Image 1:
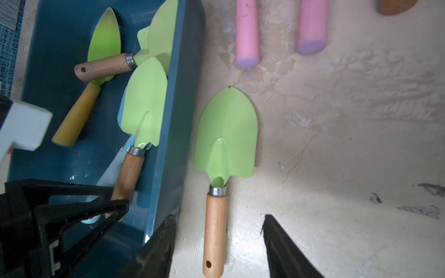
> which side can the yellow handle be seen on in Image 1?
Left
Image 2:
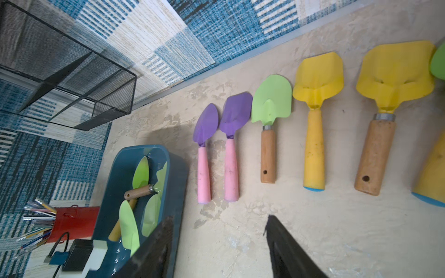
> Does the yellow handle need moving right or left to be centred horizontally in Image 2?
Left
